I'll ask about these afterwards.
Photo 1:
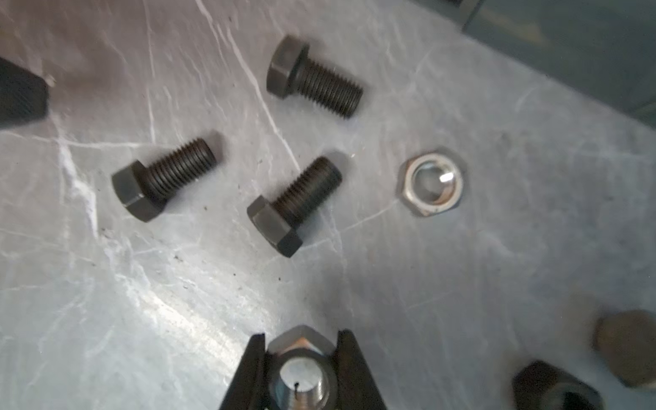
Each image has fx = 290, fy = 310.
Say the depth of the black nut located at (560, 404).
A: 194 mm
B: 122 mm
B
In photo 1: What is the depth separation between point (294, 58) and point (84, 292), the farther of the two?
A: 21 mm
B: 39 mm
A
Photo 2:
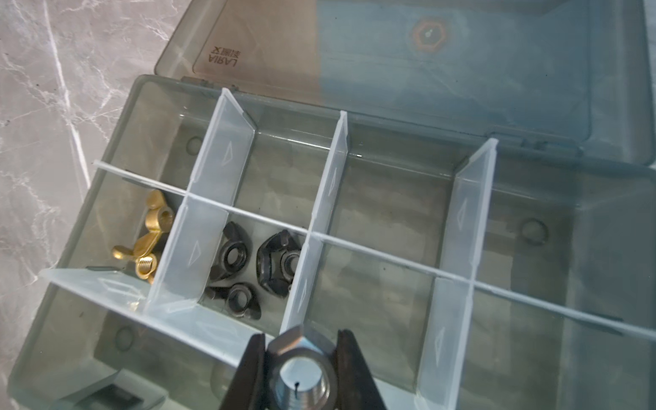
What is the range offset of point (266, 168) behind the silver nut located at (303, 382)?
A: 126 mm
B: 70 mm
A
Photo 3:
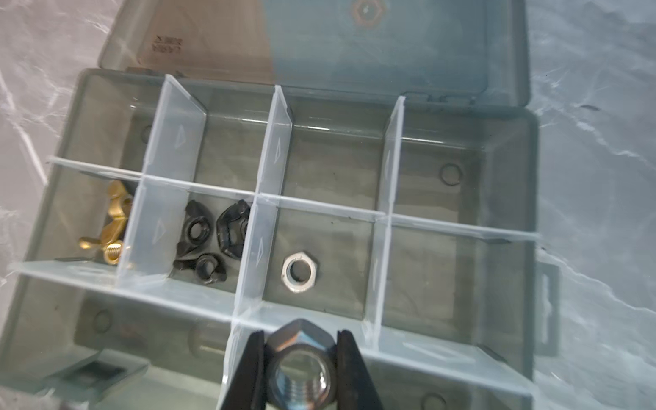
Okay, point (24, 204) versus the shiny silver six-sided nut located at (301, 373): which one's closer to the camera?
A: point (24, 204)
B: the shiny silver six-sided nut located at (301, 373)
B
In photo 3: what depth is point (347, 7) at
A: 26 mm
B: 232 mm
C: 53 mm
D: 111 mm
B
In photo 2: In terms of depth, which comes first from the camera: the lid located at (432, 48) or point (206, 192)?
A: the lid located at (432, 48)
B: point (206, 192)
B
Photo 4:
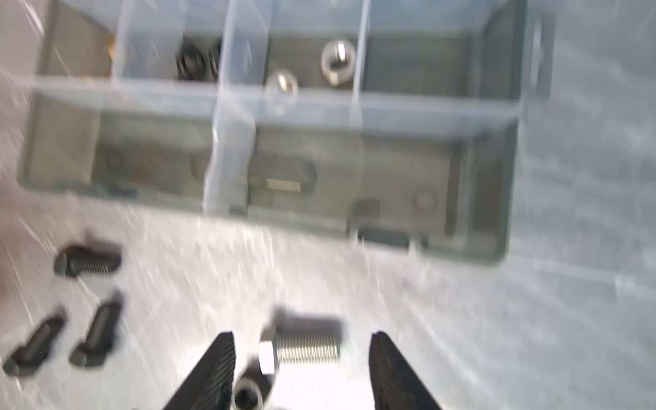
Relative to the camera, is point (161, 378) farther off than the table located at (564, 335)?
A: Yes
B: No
A
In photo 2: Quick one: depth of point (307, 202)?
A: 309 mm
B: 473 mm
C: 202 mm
C
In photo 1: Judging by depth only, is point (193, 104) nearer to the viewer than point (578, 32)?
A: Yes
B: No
B
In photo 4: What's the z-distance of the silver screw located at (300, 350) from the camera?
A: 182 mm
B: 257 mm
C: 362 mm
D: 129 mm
A
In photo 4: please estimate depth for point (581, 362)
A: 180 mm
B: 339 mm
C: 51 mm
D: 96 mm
A
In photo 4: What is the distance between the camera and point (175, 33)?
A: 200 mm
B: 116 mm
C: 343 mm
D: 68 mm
A
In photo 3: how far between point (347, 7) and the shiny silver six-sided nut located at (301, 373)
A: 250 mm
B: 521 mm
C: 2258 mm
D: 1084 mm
A
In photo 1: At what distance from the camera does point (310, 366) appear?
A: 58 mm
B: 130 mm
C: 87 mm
B
